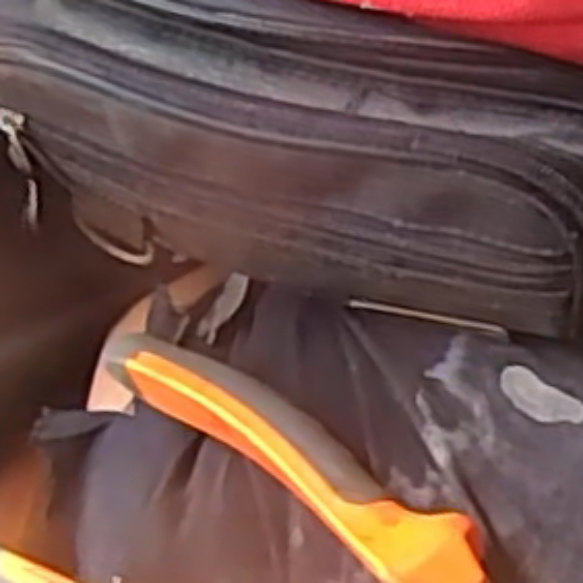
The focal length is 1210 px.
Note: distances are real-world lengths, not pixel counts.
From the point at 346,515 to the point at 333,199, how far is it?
80mm

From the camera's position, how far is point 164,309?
16.88 inches

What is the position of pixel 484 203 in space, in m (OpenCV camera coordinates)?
(0.047, -0.022, 0.294)

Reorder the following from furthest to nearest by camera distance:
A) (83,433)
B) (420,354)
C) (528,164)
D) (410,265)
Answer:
(83,433)
(420,354)
(410,265)
(528,164)

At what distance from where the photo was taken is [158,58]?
321 millimetres

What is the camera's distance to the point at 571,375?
13.79 inches

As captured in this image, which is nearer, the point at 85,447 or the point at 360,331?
the point at 360,331

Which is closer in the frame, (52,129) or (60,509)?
(52,129)

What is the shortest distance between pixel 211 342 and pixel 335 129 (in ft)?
0.485

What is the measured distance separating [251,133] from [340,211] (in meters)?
0.032

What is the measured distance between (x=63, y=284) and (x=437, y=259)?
0.563 feet

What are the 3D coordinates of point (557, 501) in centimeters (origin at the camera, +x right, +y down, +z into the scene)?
(7.2, 5.7, 32.9)

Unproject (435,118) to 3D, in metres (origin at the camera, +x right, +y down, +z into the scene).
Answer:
(0.037, -0.044, 0.307)

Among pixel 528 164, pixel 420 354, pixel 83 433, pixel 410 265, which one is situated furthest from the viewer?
pixel 83 433

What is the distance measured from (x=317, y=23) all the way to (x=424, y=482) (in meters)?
0.128

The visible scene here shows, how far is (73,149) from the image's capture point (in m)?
0.340

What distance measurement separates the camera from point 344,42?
29.3 cm

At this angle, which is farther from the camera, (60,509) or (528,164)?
(60,509)

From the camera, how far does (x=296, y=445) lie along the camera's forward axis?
32.5 centimetres

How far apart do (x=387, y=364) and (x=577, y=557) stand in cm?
7.6

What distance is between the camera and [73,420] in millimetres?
423

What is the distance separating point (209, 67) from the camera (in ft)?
1.040

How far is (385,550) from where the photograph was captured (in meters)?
0.300
